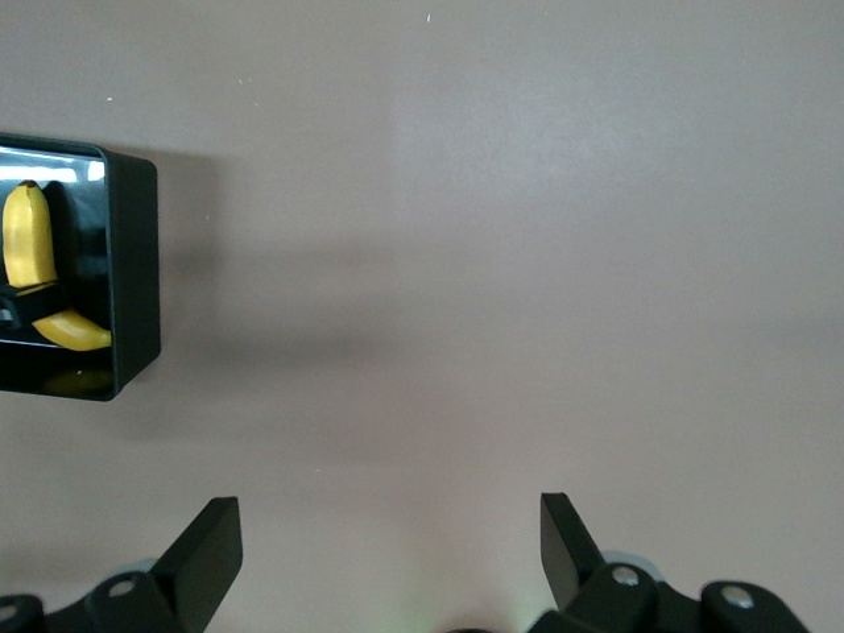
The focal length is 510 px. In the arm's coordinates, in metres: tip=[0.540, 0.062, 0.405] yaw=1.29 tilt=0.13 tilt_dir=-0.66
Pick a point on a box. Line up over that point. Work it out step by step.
Box: at (132, 264)
Going straight down, the gripper lands at: (429, 285)
Error right in the picture: about -0.288 m
Error up in the picture: about 0.036 m
Picture right, in the arm's axes = (cos(yaw), sin(yaw)) = (cos(1.29), sin(1.29)) = (0.277, 0.961)
Picture up, in the arm's axes = (-sin(yaw), cos(yaw)) = (-0.961, 0.277)
Move = error right * picture right + error up * picture up = -0.288 * (0.277, 0.961) + 0.036 * (-0.961, 0.277) = (-0.114, -0.267) m
Goal = tip + move = (0.540, 0.062) + (-0.114, -0.267) = (0.426, -0.205) m
Distance to move = sqrt((-0.114)^2 + (-0.267)^2) = 0.290 m
Already lined up (within 0.02 m)? 0.290 >= 0.02, so no
